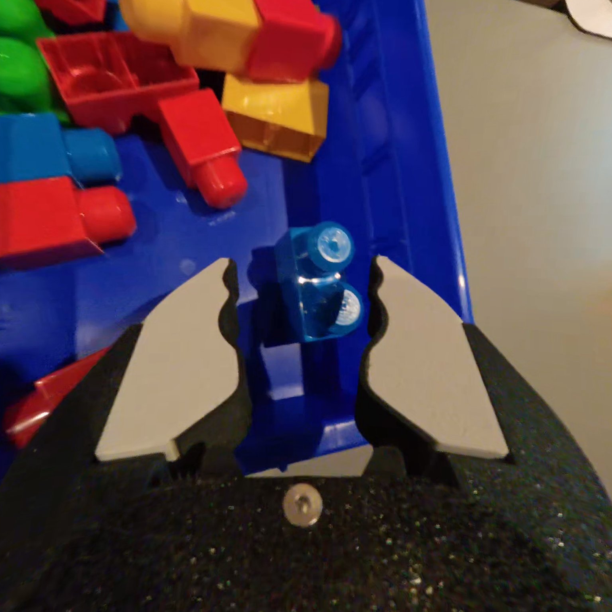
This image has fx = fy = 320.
Q: distance between the red single-stud block at (205, 146) and the hollow red double block at (114, 76)? Reply in plain English.
Straight line: 6.1cm.
Estimate depth: the spot at pixel (371, 570). Reply in plain English.
4.6cm.
How far away from the viewer does the hollow red double block at (114, 76) sit? Reply in plain English.
It's roughly 16.5cm from the lens.
Let me know the depth of the red single-stud block at (205, 146). Reply in plain English.
About 16.8cm.
From where this photo was taken, how far away is the blue two-stud block at (312, 286)? Reply in plain English.
17.3cm, roughly.
depth check: the upturned yellow block at (275, 117) vs the blue bin at (390, 121), which is farther
Reply in plain English.
It's the upturned yellow block.
